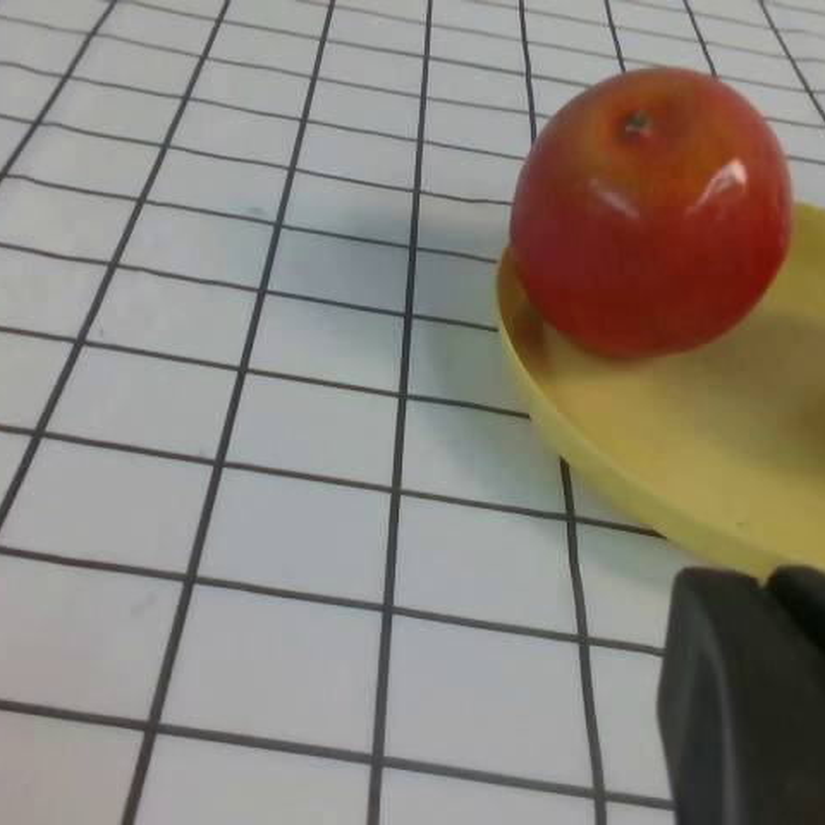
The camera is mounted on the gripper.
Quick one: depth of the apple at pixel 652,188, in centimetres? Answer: 27.9 centimetres.
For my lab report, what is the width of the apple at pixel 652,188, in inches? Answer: 3.0 inches.
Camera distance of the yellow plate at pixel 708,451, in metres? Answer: 0.308 metres.
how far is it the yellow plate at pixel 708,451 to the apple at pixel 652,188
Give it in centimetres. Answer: 8.1 centimetres.
